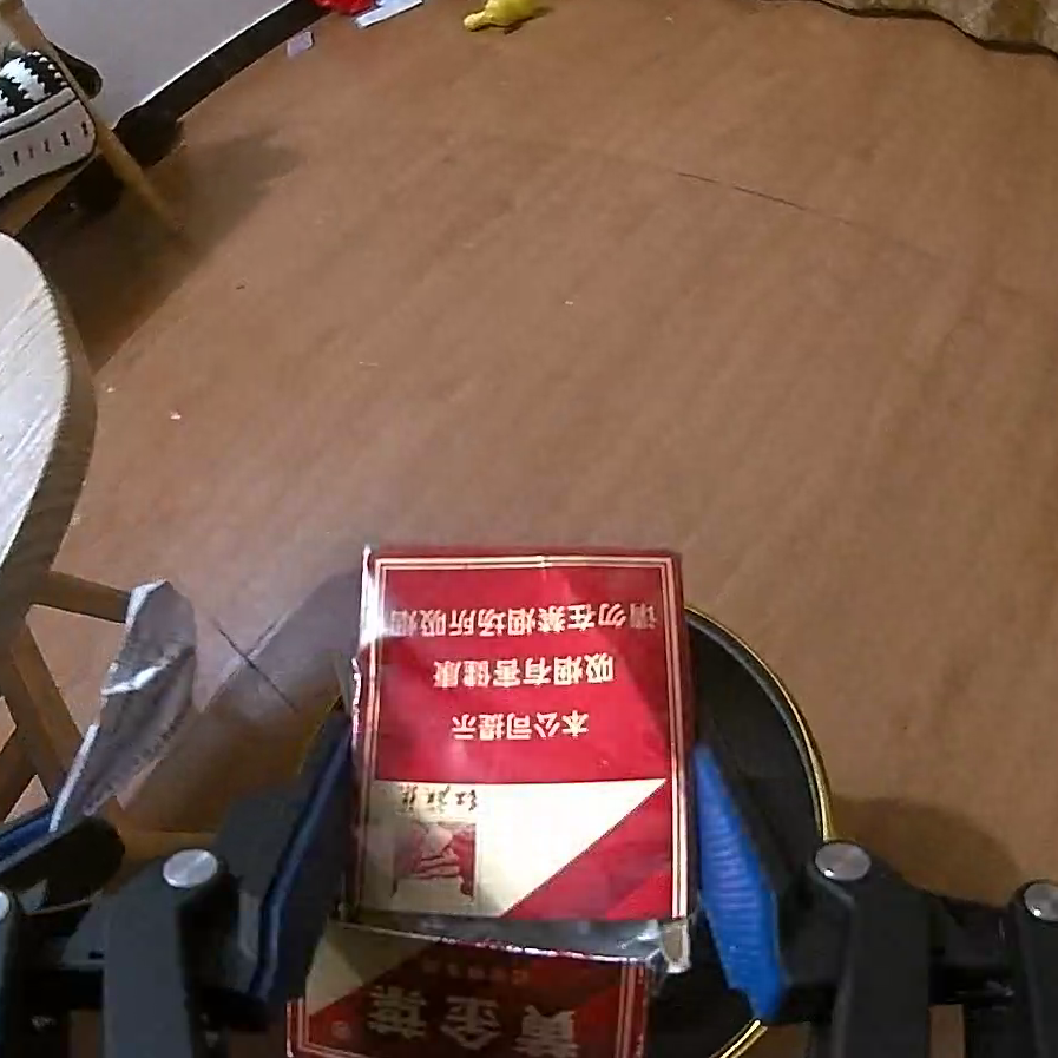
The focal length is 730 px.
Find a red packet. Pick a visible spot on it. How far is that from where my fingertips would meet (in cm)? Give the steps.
Where the fingertips would meet: pixel (520, 752), depth: about 12.9 cm
Red packet: pixel (523, 702), depth: about 10.8 cm
Ahead = object depth - fingertip depth = 10.8 - 12.9 = -2.1 cm
Right of the fingertips: about 0.0 cm
Down from the fingertips: about -1.4 cm
Distance = sqrt(ahead^2 + right^2 + down^2) = sqrt((-2.1)^2 + 0.0^2 + (-1.4)^2) = 2.5 cm
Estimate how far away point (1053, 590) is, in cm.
47.9
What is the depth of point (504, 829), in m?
0.099
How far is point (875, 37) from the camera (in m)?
0.936
